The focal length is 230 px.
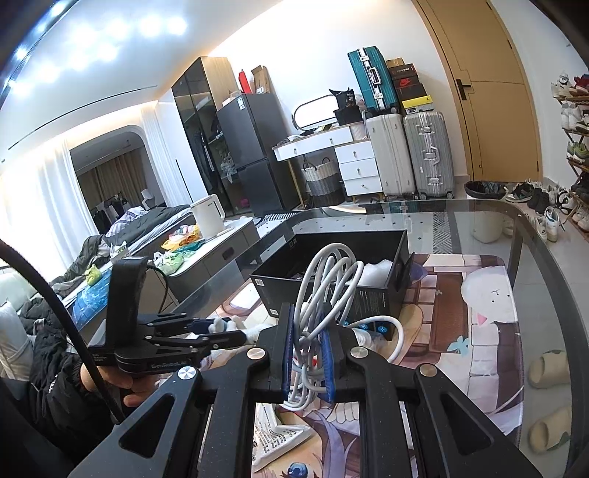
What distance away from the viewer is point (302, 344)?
111mm

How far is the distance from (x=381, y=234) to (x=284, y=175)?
7.402 feet

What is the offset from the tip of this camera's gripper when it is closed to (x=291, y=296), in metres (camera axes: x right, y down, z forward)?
(-0.018, 0.012, 0.131)

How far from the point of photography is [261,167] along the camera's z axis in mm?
2281

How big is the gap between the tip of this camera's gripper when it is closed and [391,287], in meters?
0.105

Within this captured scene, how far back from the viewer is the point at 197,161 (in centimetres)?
276.3

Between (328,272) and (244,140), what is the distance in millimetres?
2516

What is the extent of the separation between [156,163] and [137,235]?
2089 millimetres

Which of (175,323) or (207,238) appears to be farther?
(207,238)

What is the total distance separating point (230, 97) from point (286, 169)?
3.701ft

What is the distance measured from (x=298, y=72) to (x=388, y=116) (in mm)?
1262

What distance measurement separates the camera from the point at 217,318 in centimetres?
25.2

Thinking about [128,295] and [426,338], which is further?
[426,338]

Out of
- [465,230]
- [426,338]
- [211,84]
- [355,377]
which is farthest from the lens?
[211,84]

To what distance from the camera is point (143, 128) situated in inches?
100.07

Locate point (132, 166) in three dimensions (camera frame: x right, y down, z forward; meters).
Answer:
(-3.820, -1.954, 3.605)

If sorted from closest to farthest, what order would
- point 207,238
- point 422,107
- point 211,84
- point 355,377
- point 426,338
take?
point 355,377 → point 426,338 → point 207,238 → point 422,107 → point 211,84

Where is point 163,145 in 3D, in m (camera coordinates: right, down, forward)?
(-2.361, -1.821, 2.901)

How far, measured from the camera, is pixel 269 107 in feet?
7.067

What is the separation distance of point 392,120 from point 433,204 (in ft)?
4.480

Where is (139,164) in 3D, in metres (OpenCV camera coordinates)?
(-3.700, -2.021, 3.718)

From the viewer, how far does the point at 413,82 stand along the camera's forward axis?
1.289m

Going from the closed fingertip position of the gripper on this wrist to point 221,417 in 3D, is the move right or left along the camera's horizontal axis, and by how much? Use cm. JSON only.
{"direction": "left", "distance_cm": 2.4}

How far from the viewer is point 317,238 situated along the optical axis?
34.4 cm

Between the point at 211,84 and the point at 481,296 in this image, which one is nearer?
the point at 481,296

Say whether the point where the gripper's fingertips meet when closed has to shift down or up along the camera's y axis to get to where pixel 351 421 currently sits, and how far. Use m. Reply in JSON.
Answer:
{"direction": "down", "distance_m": 0.107}

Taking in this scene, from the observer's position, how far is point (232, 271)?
0.504 meters
